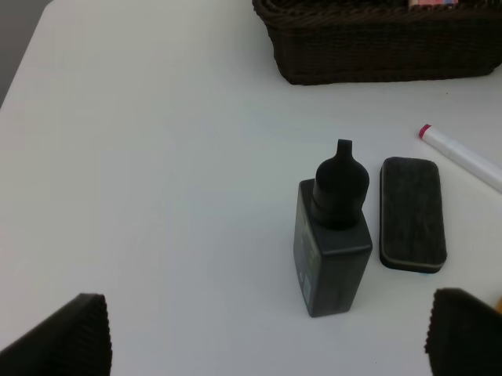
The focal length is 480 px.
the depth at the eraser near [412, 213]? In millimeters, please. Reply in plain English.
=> From where the picture was taken, the eraser near [412, 213] is about 408 millimeters away.
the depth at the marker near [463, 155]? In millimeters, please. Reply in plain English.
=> From where the picture was taken, the marker near [463, 155] is about 455 millimeters away.
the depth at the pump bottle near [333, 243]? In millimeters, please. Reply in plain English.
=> From where the picture was taken, the pump bottle near [333, 243] is about 297 millimeters away.
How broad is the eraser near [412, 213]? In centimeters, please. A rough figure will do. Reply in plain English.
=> From the image, the width of the eraser near [412, 213] is estimated at 5 centimeters.
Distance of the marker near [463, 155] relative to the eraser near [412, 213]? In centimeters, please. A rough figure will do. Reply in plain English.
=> The distance separating the eraser near [412, 213] and the marker near [463, 155] is roughly 10 centimeters.
